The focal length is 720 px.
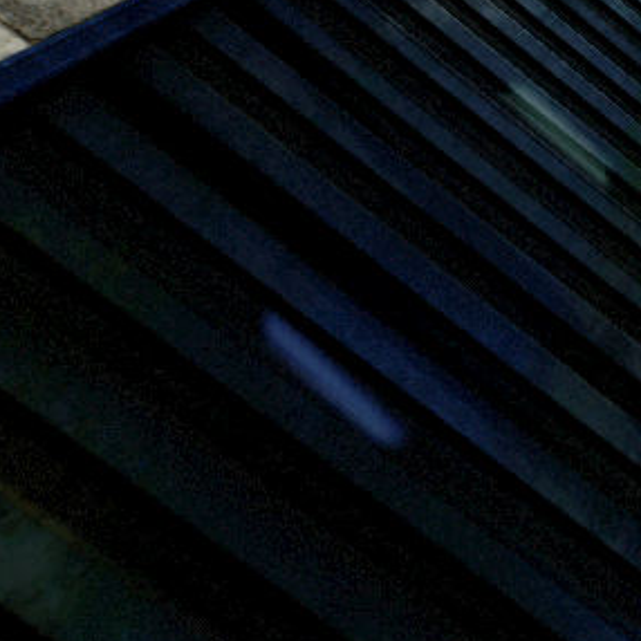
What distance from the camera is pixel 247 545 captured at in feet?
5.65

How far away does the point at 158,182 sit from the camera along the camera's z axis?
206cm

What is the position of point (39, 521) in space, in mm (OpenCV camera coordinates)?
(-534, 383, 1625)

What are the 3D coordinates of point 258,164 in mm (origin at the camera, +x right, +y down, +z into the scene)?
(-170, -482, 2202)

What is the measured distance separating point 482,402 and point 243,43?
1.41 meters

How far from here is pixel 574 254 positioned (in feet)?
8.22

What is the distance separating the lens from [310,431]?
1885 mm

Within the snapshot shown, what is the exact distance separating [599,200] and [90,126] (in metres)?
1.84

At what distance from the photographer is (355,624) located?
5.64 ft

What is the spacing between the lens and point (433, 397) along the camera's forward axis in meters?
2.04

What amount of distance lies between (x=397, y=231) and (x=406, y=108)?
550mm

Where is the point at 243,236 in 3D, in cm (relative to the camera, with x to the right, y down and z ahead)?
(-20, -25, 207)

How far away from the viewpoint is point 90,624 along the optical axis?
1576 millimetres

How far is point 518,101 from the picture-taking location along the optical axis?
2823mm

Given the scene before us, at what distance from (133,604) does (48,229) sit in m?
0.89

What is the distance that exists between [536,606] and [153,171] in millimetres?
1545

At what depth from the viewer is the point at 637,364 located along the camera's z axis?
93.2 inches
